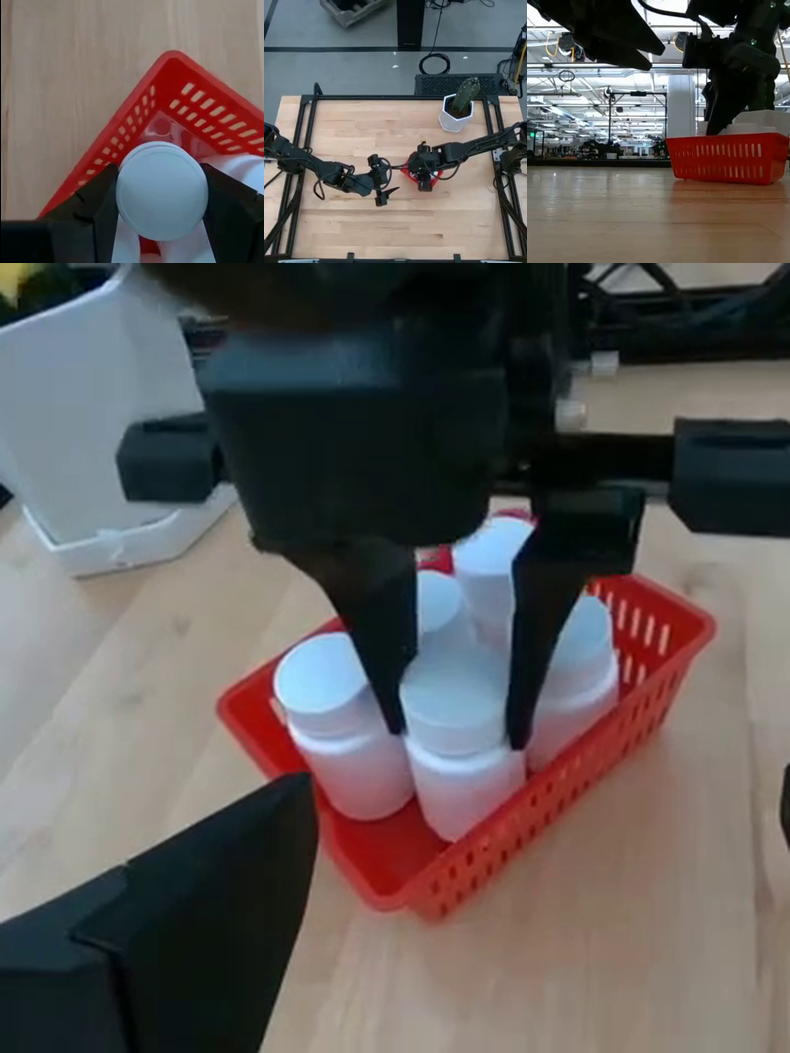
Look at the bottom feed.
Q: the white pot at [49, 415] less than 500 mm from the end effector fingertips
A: yes
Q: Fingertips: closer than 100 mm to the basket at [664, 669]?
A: no
